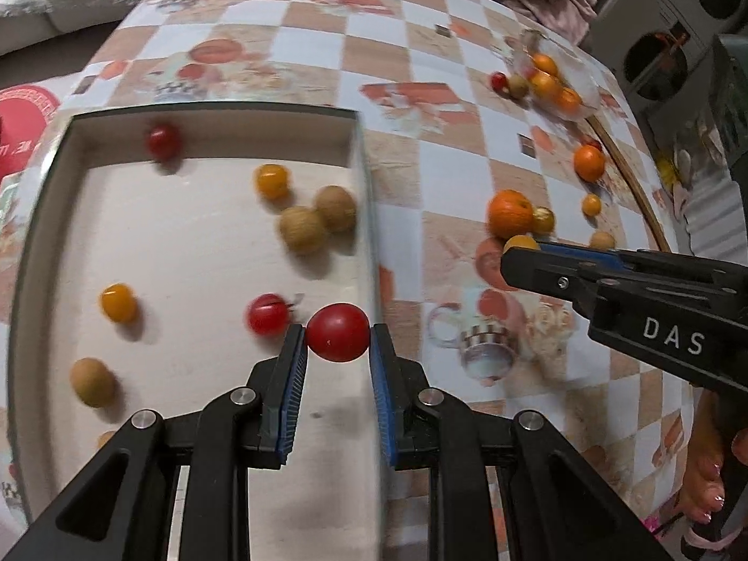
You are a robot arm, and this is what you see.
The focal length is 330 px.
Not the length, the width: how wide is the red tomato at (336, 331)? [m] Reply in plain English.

The true width of the red tomato at (336, 331) is 0.023 metres.

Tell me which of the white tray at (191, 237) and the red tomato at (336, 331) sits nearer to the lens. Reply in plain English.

From the camera's viewpoint, the closer of the white tray at (191, 237) and the red tomato at (336, 331) is the red tomato.

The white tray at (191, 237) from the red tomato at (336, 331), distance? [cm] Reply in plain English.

The segment joining the white tray at (191, 237) and the red tomato at (336, 331) has a length of 11.8 centimetres.

